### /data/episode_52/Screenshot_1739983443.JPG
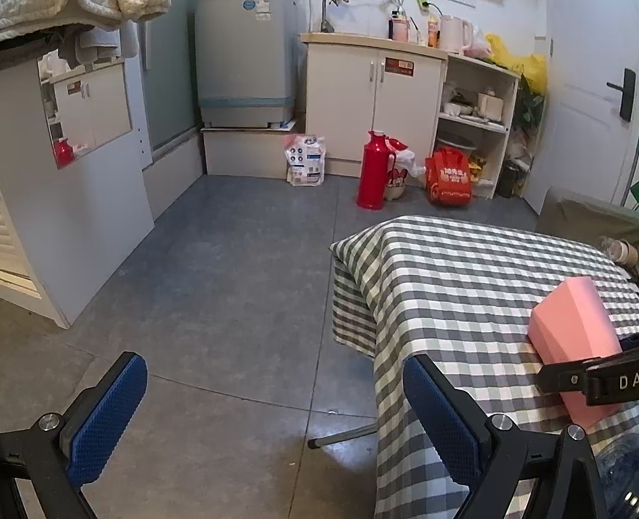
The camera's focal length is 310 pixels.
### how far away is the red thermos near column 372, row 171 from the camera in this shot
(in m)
1.345

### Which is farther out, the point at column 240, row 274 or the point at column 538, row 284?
point at column 240, row 274

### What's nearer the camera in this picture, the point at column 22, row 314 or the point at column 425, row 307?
point at column 425, row 307

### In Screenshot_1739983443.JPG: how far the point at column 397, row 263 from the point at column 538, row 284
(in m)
0.155

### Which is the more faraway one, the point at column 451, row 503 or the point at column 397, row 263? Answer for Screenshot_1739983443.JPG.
point at column 397, row 263

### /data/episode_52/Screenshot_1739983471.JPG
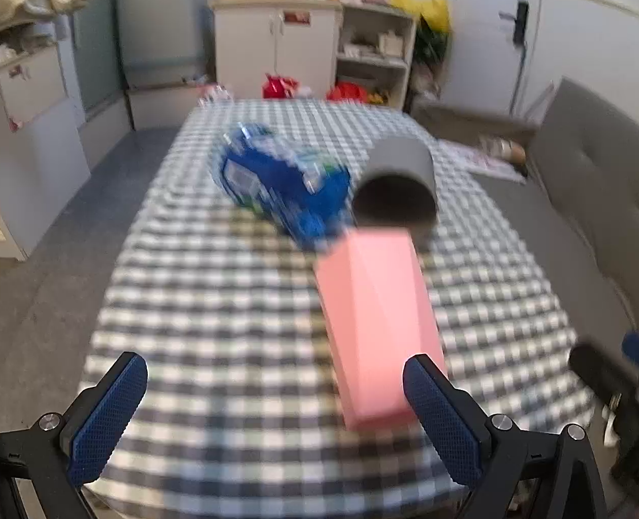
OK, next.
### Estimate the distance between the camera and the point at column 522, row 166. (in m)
1.001

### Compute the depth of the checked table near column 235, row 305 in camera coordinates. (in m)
0.199

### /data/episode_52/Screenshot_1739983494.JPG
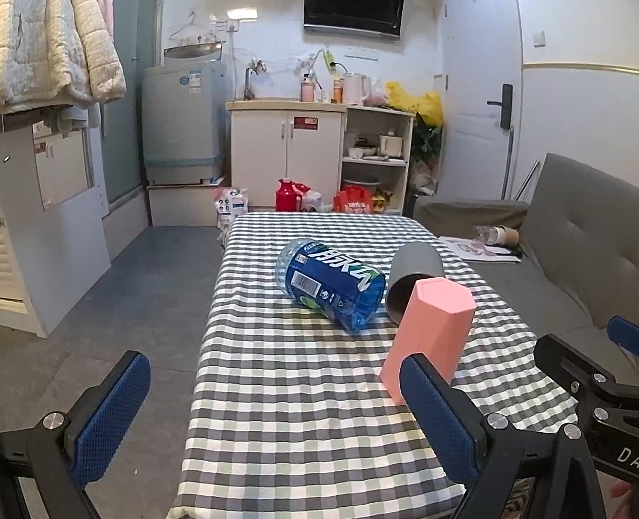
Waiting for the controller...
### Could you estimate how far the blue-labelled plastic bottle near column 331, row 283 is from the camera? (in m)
0.307

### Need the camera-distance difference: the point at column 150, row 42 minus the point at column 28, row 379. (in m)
0.948

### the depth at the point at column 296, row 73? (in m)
2.013

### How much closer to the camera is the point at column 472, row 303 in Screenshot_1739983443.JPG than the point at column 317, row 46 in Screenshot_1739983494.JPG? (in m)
1.711

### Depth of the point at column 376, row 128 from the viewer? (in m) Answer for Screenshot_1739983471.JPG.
0.462

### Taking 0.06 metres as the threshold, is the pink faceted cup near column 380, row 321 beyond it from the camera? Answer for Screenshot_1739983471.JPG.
yep

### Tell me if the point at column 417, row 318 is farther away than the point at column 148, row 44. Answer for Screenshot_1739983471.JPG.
nope

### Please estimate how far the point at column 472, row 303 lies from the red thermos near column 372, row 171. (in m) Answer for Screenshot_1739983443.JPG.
1.199

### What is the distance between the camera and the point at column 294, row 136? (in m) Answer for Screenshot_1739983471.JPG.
0.400

